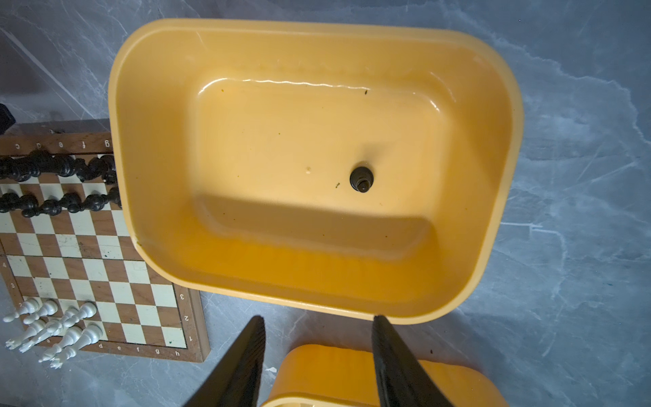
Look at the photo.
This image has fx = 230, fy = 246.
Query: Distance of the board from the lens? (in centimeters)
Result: The board sits about 24.8 cm away.
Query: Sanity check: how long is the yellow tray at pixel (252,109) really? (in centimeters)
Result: Estimated 24.3 cm.
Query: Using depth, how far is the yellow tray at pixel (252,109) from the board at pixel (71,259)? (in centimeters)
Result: 25.6 cm or so.
